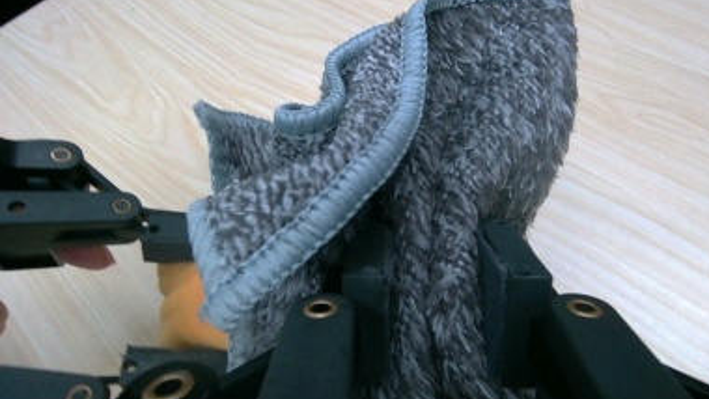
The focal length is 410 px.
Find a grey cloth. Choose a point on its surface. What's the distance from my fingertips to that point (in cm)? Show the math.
Where the fingertips would meet: pixel (426, 249), depth ≈ 11.2 cm
Grey cloth: pixel (426, 148), depth ≈ 9.3 cm
Ahead = object depth - fingertip depth = 9.3 - 11.2 = -1.9 cm
Right of the fingertips ≈ -0.2 cm
Down from the fingertips ≈ -2.5 cm
Total distance = sqrt(ahead^2 + right^2 + down^2) = sqrt((-1.9)^2 + (-0.2)^2 + (-2.5)^2) = 3.1 cm
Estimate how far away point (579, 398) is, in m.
0.056
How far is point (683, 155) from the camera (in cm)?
22.8
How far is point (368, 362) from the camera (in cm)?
7.7
